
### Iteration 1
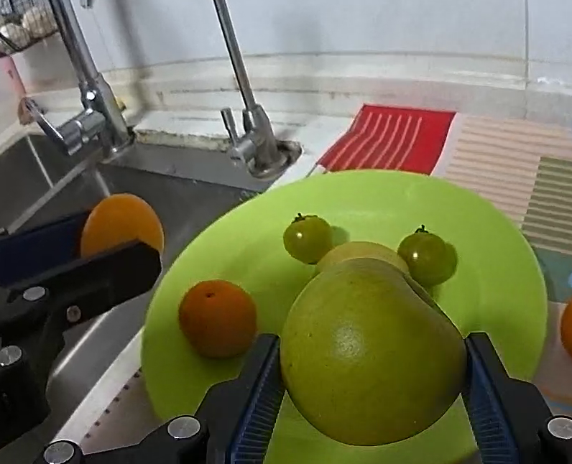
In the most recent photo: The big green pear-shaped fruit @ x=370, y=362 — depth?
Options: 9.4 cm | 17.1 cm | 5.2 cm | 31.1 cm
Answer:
9.4 cm

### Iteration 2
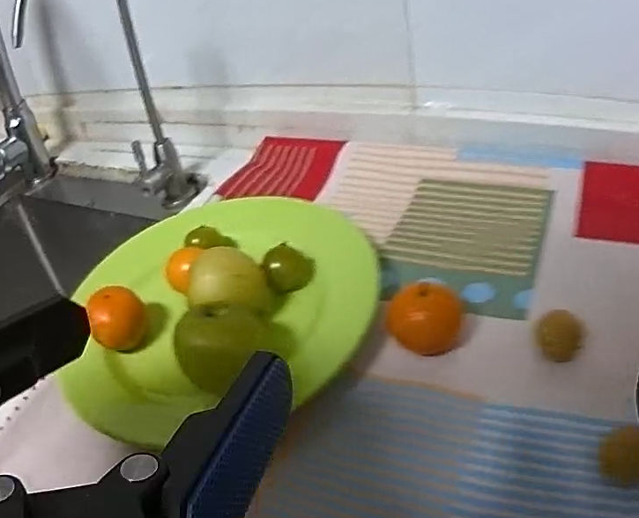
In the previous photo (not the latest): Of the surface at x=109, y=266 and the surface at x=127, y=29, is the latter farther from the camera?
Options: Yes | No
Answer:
Yes
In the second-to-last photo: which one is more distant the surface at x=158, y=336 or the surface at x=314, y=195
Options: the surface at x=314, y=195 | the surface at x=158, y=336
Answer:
the surface at x=314, y=195
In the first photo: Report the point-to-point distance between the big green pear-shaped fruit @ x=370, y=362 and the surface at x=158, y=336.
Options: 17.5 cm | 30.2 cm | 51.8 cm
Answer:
17.5 cm
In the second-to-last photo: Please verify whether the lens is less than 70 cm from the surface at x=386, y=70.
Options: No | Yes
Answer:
Yes
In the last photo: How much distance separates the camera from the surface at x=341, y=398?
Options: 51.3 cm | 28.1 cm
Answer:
28.1 cm
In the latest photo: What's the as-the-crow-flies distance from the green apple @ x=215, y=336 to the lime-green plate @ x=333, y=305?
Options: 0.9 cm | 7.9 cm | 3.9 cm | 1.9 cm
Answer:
7.9 cm
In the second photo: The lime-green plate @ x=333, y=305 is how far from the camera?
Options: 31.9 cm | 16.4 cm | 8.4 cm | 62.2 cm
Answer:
31.9 cm
